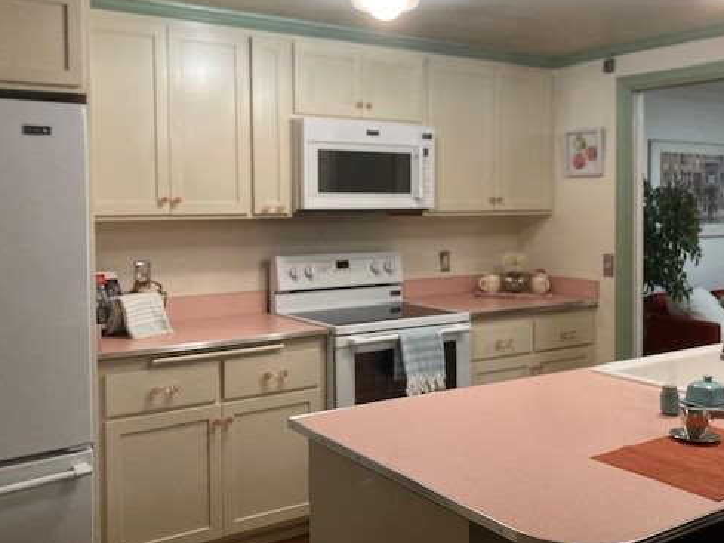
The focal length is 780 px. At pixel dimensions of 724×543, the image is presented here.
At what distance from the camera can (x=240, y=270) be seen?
3.67m

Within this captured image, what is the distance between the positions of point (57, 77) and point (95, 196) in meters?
0.58

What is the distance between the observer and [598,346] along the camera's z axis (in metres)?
4.17

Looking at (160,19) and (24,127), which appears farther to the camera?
(160,19)

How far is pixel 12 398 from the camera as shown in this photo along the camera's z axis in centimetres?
246

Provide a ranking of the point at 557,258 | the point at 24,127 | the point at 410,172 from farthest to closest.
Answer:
1. the point at 557,258
2. the point at 410,172
3. the point at 24,127

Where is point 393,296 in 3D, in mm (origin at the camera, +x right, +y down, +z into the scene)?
(160, 128, 4021)

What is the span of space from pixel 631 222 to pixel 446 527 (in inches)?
115

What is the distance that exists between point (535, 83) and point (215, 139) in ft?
6.28

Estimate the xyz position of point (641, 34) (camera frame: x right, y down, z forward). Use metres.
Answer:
(1.35, -1.14, 3.72)

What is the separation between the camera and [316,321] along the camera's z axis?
336 cm

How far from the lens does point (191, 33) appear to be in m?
3.17

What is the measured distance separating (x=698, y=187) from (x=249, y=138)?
158 inches

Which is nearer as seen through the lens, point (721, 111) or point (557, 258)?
point (557, 258)

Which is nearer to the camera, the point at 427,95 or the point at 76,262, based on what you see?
the point at 76,262

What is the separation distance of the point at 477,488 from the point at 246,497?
1851mm

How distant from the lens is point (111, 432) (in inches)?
110

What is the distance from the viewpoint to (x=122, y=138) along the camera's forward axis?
10.0 feet

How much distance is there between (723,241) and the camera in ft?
20.2

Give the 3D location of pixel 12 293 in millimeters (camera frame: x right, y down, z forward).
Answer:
(-1072, 67, 2430)

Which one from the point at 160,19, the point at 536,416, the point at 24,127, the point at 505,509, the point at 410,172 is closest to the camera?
the point at 505,509

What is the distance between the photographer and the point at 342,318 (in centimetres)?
346

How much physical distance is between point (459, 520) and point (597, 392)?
34.3 inches
